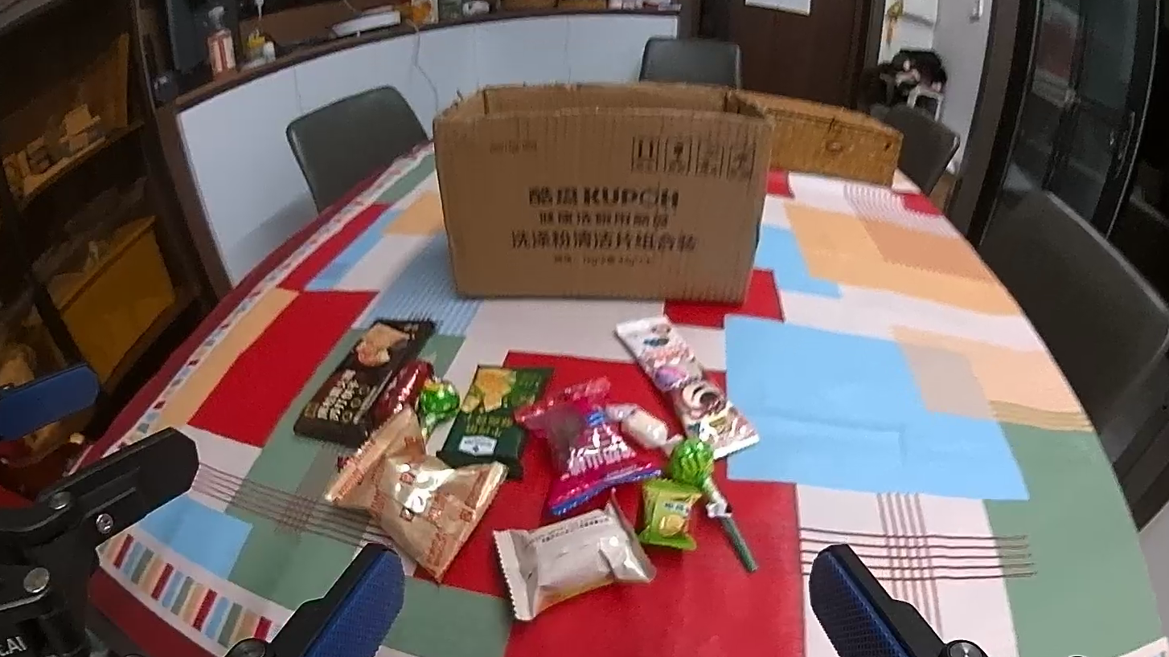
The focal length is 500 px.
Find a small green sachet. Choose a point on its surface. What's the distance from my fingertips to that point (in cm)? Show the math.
Where the fingertips would meet: at (611, 536), depth ≈ 12.9 cm
Small green sachet: at (669, 514), depth ≈ 23.5 cm
Ahead = object depth − fingertip depth = 23.5 − 12.9 = 10.6 cm
Right of the fingertips ≈ 2.9 cm
Down from the fingertips ≈ 1.9 cm
Distance = √(ahead² + right² + down²) = √(10.6² + 2.9² + 1.9²) = 11.2 cm
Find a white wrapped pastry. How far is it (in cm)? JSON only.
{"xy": [572, 562], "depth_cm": 20.7}
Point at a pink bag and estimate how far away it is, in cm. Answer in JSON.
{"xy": [588, 454], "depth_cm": 25.0}
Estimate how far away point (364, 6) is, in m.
1.457
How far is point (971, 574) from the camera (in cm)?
21.3
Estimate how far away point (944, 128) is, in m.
0.674
